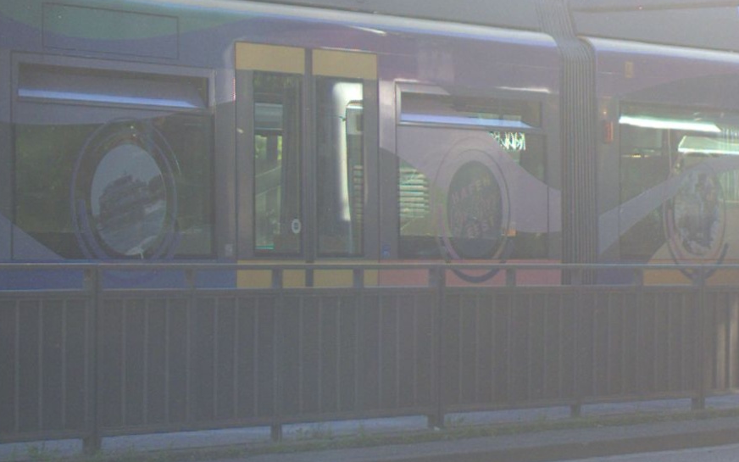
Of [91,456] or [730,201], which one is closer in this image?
[91,456]

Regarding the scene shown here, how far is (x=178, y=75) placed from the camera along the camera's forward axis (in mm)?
18748

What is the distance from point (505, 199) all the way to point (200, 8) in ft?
11.5

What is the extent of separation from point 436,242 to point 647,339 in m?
2.91

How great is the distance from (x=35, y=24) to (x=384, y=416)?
11.6 feet

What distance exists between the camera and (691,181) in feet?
77.0

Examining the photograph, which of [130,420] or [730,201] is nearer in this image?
[130,420]

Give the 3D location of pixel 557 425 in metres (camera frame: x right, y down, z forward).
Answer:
(1.13, 1.16, 17.52)

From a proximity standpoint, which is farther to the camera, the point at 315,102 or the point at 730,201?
the point at 730,201

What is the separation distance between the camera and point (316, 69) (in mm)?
19865

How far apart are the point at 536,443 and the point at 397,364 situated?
3.47ft

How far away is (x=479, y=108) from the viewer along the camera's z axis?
2514 cm

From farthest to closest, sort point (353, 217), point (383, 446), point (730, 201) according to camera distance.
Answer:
point (730, 201)
point (353, 217)
point (383, 446)

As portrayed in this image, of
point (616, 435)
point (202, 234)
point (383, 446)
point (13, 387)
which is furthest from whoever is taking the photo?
point (202, 234)

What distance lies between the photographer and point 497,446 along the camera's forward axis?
1672 cm

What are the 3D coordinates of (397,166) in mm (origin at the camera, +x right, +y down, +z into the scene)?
(195, -454, 20565)

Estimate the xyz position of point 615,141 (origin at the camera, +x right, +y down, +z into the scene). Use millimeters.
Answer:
(1912, -694, 22545)

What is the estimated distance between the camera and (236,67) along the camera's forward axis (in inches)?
756

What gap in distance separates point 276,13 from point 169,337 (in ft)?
16.9

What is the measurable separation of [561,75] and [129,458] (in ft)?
27.1

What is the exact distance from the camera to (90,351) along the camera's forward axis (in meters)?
14.4

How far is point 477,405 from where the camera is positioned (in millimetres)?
16874

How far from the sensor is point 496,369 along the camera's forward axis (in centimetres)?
1700
